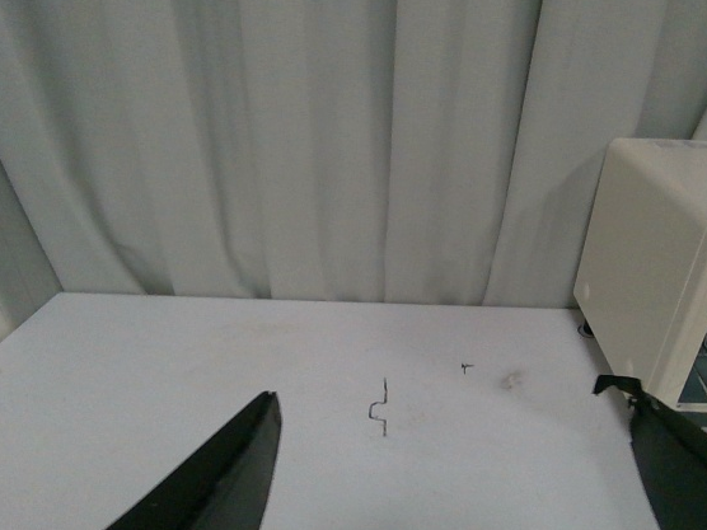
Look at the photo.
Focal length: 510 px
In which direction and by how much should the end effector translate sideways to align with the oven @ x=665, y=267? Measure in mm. right: 182 mm
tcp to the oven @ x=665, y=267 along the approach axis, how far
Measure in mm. 241 mm
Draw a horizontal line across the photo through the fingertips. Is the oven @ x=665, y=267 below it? no
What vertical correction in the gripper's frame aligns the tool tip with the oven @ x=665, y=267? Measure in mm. down: 98 mm
